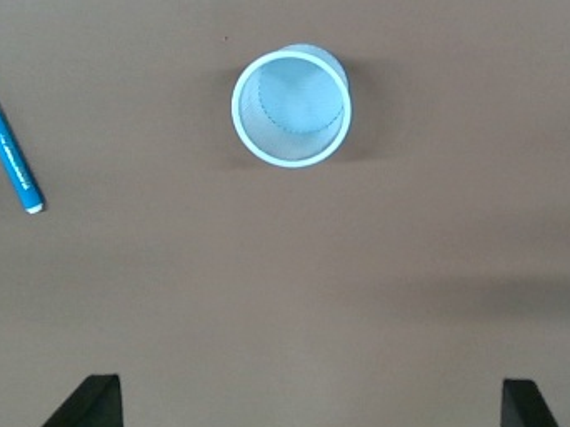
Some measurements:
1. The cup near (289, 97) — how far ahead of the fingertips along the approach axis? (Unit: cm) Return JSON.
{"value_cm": 41.9}
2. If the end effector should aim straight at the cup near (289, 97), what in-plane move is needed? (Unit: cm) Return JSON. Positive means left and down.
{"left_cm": 5.0, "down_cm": -6.6}
